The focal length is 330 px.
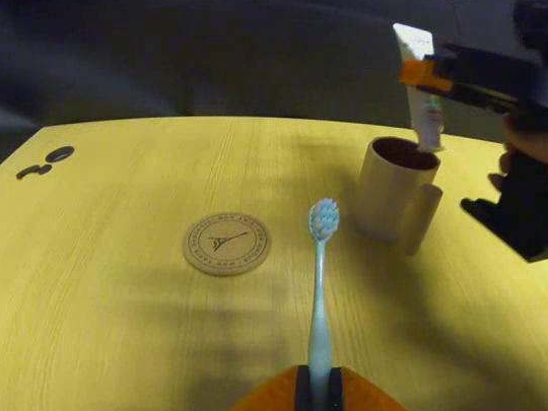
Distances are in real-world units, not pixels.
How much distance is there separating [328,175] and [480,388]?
1.128ft

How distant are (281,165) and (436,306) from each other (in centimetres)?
28.9

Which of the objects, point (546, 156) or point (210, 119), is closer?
point (546, 156)

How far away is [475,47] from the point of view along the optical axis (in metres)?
0.42

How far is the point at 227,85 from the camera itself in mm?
514

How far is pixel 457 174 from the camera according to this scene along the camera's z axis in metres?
0.48

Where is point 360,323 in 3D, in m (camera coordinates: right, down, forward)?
(0.070, 0.110, 0.245)

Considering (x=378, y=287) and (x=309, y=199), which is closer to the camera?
(x=378, y=287)

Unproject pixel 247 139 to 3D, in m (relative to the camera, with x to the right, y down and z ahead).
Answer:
(-0.045, -0.120, 0.511)

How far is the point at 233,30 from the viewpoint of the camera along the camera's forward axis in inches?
16.86

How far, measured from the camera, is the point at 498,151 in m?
0.57

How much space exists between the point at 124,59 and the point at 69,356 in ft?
1.58

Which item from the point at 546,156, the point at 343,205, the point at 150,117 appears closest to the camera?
the point at 546,156

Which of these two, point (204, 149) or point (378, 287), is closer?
point (378, 287)

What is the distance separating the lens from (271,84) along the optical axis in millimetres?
515

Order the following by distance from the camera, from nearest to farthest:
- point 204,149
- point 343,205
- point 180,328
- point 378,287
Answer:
point 180,328 → point 378,287 → point 343,205 → point 204,149

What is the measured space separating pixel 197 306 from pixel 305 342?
9.5cm

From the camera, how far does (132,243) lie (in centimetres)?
31.0

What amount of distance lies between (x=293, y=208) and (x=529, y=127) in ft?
0.88

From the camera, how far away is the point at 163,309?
25.0cm

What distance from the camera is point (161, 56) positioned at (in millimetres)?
454

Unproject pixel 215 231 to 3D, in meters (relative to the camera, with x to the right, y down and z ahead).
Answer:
(-0.061, 0.030, 0.331)

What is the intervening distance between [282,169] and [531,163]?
32.2cm
